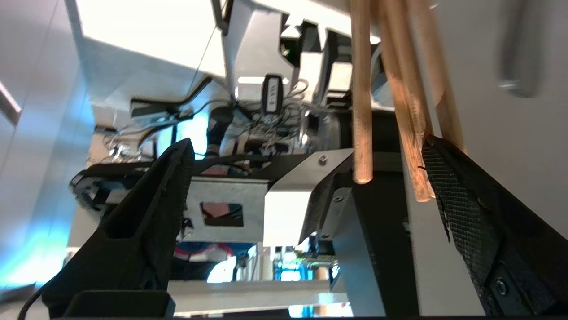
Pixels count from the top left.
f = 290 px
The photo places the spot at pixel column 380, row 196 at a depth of 32.2 centimeters.
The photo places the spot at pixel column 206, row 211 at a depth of 38.7 centimeters.
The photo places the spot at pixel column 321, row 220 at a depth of 38.4 centimeters.
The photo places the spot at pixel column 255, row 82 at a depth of 73.9 centimeters.
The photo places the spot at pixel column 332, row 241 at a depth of 45.0 centimeters.
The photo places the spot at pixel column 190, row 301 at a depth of 81.2 centimeters.
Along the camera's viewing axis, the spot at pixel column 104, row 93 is 128.8 centimeters out.
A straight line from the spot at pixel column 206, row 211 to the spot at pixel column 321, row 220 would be 15.5 centimeters long.
